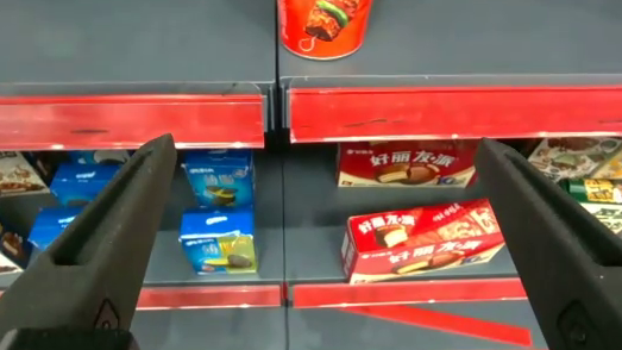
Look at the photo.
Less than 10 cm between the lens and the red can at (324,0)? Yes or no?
No

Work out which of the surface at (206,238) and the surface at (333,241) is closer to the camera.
The surface at (206,238)

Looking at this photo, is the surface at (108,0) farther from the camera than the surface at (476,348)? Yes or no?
No

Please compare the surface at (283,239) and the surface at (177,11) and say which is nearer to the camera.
The surface at (177,11)

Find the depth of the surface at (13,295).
6.8 cm

